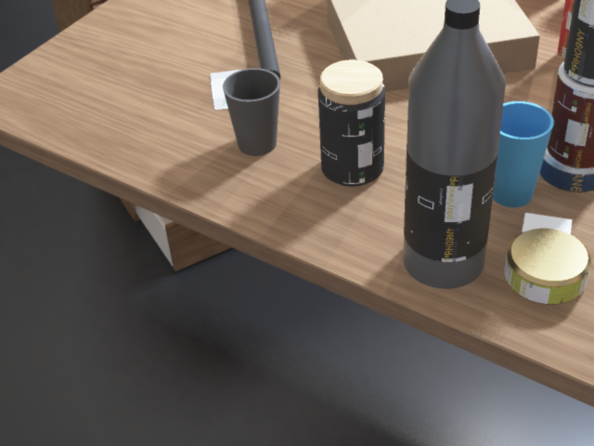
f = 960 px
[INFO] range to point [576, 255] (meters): 0.982
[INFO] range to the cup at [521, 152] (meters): 1.026
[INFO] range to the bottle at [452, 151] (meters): 0.880
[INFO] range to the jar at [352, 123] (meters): 1.061
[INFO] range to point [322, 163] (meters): 1.134
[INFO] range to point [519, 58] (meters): 1.273
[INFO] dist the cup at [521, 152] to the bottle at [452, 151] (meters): 0.176
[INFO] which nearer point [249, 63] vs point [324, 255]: point [324, 255]
